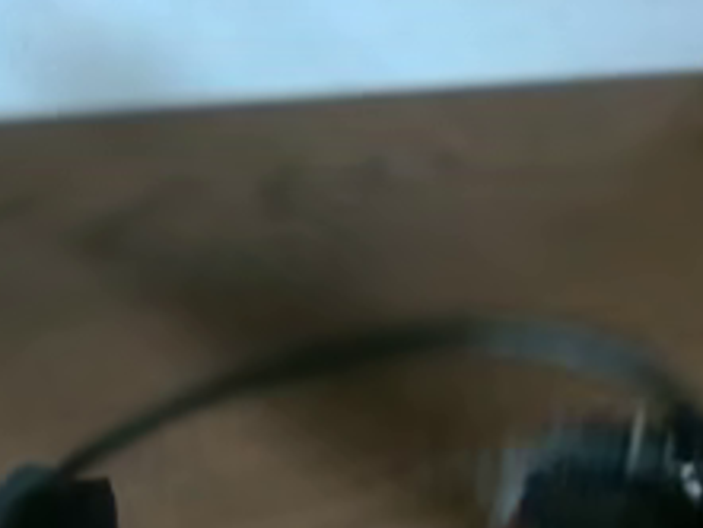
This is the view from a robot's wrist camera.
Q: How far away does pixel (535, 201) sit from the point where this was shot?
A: 85.8 centimetres
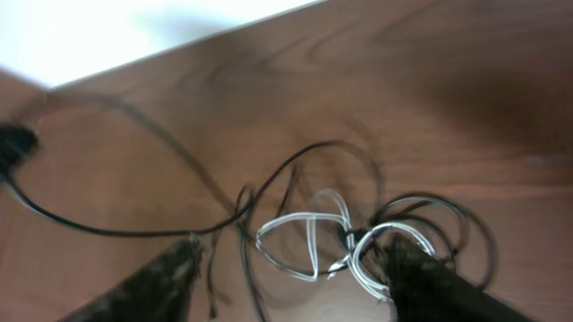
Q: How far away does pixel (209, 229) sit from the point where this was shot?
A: 47.2 centimetres
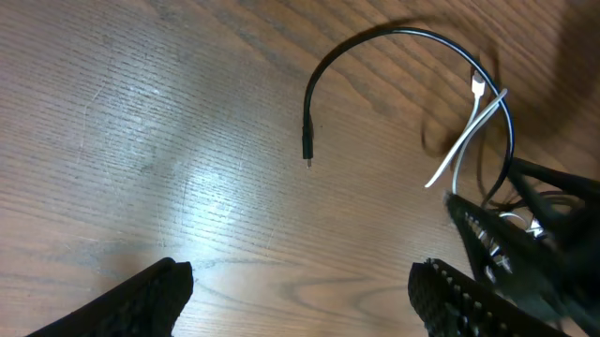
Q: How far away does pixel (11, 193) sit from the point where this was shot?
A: 22.1 centimetres
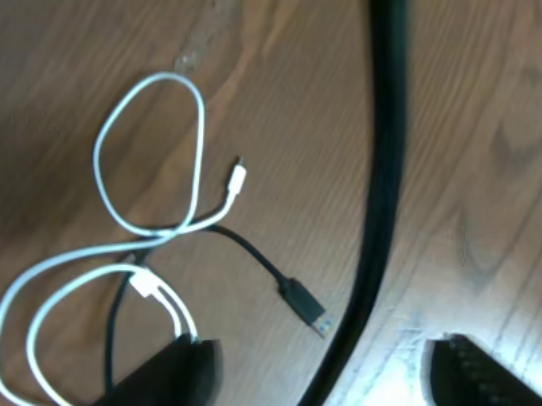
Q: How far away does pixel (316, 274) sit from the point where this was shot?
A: 29.7 centimetres
